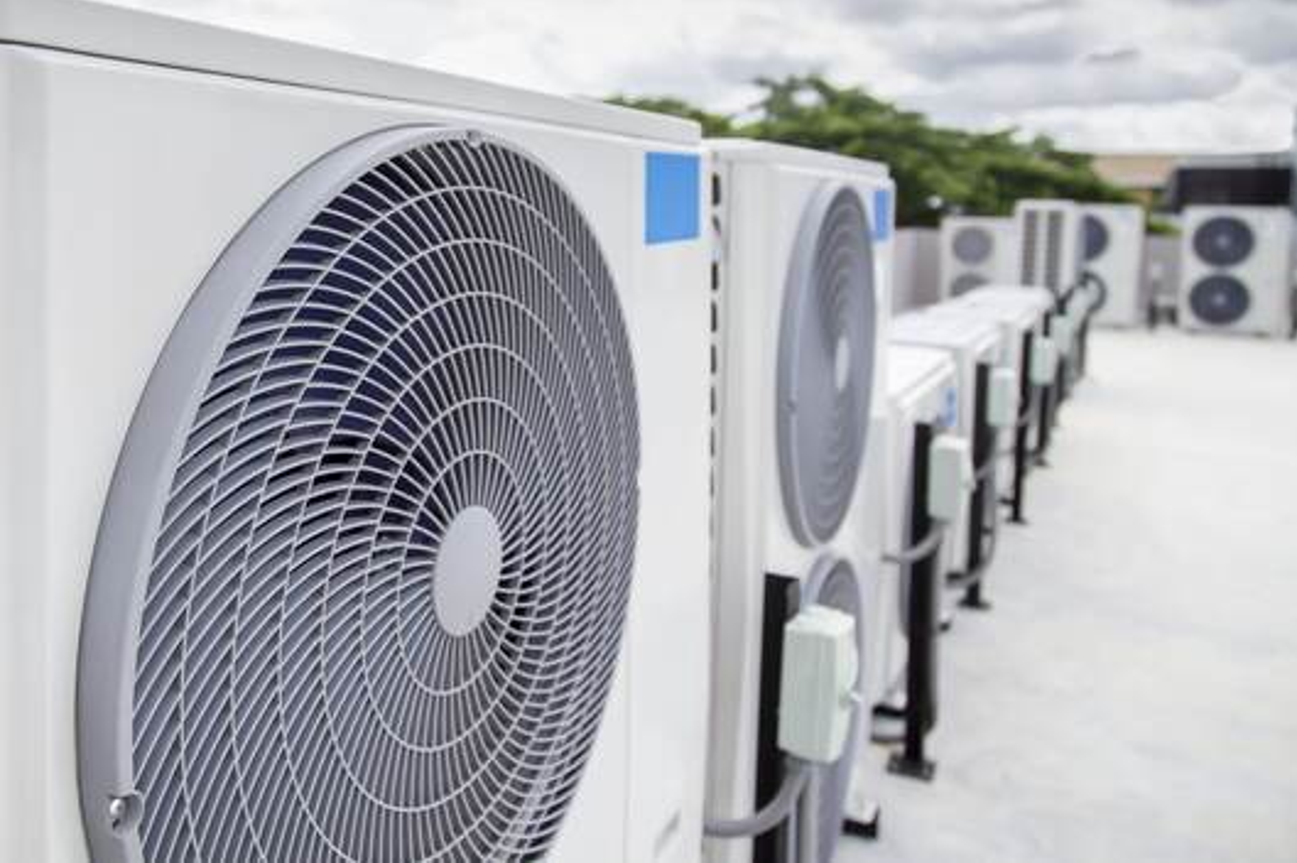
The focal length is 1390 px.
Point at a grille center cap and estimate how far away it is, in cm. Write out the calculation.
Location: (467, 570)
Edge pixels: (454, 636), (479, 508)
Apparent span = sqrt((479 - 454)^2 + (636 - 508)^2) = 130 px
Real span: about 11.0 cm
Depth = focal length * real span / apparent span = 1390 * 11.0 / 130 = 117.6 cm
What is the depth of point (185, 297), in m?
1.04
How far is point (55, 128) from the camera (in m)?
0.99
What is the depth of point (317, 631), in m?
1.09
